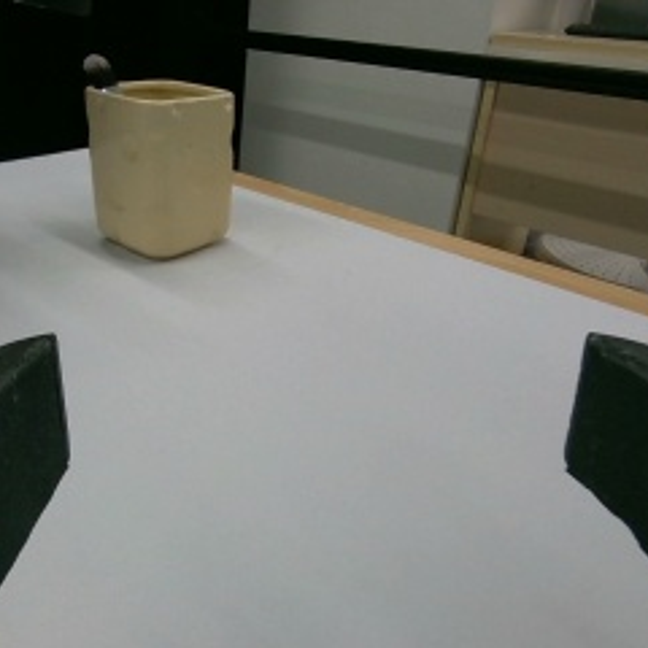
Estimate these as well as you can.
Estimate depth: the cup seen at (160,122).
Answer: 36.8 cm
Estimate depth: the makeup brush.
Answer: 40.4 cm
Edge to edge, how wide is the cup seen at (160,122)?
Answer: 9.7 cm
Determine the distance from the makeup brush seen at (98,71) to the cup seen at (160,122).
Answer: 7.9 cm
